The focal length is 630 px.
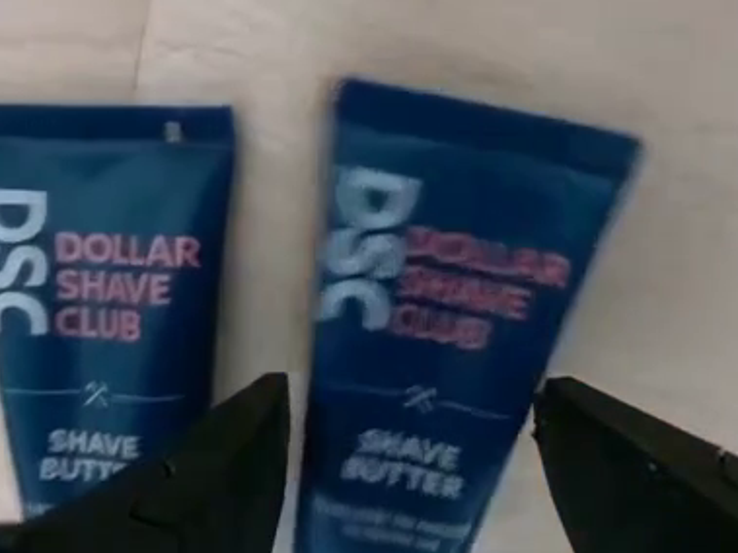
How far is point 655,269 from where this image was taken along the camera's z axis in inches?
4.92

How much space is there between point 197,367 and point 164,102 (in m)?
0.05

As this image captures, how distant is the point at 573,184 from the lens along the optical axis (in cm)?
10.3

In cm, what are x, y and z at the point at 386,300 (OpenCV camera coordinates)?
(0.3, 0.4, 10.8)

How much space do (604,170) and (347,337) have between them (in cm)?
5.2

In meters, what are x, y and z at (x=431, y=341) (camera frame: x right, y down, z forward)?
(0.011, 0.012, 0.110)

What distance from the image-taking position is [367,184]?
0.332 ft

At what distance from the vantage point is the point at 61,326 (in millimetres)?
113

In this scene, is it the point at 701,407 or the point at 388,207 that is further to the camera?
the point at 701,407

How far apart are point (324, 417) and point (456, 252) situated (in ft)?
0.14

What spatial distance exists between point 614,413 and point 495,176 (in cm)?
4.1

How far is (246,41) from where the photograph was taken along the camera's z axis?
0.354 ft

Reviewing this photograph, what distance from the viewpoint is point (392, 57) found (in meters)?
0.11

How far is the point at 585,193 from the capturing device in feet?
0.34

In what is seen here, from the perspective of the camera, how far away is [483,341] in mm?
111

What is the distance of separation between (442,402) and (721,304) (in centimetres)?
6.2

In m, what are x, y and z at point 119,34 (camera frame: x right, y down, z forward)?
(-0.044, -0.043, 0.108)

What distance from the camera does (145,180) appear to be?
10.7 cm

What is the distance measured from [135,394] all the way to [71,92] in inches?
2.31
